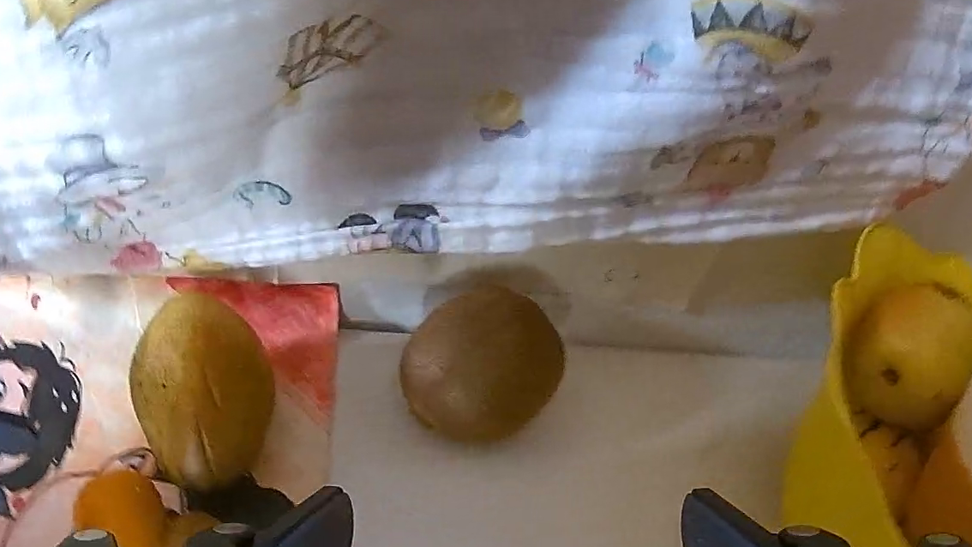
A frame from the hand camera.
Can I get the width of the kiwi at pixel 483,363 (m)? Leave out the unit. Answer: 0.06
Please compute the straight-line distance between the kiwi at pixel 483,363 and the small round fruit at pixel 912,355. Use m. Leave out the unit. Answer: 0.16
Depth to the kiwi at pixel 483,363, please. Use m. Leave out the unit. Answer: 0.23
